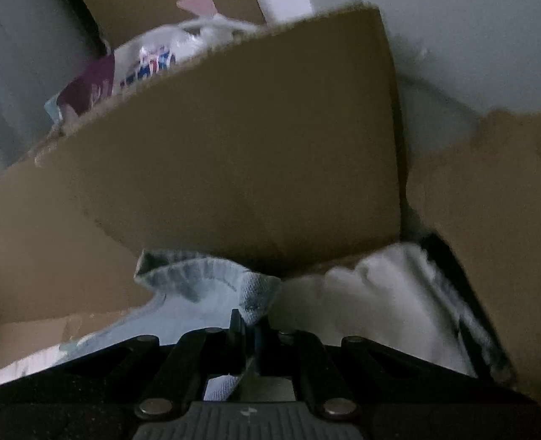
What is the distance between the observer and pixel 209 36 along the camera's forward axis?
174 millimetres

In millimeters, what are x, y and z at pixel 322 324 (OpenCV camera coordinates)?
(39, 76, 220)

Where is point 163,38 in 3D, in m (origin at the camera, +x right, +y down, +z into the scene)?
(-0.071, -0.126, 0.181)

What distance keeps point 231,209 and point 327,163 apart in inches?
2.83

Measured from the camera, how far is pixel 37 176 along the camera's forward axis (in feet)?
0.604

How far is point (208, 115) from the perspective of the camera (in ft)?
0.529

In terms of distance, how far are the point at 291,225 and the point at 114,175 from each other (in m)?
0.128

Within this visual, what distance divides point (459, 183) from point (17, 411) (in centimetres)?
20.1

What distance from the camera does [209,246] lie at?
0.240 m

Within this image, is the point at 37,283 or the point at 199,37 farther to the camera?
the point at 37,283

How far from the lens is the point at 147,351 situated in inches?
2.98

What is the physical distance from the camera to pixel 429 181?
0.558ft

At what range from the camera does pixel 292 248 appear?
0.248 m

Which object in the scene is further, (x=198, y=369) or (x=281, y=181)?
(x=281, y=181)

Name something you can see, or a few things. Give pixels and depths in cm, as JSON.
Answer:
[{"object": "cardboard box", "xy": [236, 158], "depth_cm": 18.3}]

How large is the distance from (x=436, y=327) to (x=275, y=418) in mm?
183

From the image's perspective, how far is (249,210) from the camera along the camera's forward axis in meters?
0.215
